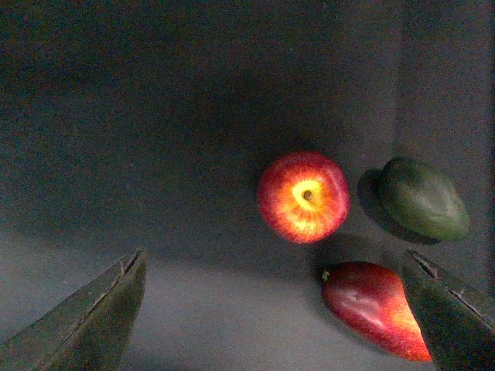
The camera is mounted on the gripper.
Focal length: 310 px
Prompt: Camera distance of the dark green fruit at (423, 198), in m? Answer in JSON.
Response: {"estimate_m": 0.277}

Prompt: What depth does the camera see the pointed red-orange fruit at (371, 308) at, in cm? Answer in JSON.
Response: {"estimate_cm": 24.7}

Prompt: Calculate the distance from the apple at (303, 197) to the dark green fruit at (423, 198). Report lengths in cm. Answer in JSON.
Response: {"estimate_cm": 11.4}

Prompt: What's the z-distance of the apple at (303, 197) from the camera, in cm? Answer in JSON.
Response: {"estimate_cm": 25.7}

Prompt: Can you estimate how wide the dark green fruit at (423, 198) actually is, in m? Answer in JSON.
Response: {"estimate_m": 0.061}

